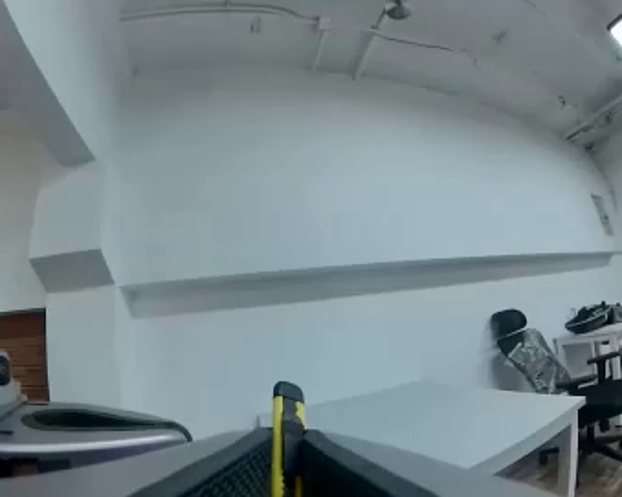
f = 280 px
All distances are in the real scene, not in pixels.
Question: The point at (193, 448) is how far from the point at (512, 336)?
Answer: About 2.22 metres.

Question: distance from the point at (419, 310) to the point at (364, 55)?
Answer: About 1.92 metres.

Question: How far from the camera would you say the point at (382, 402) is?
Answer: About 1.20 metres.

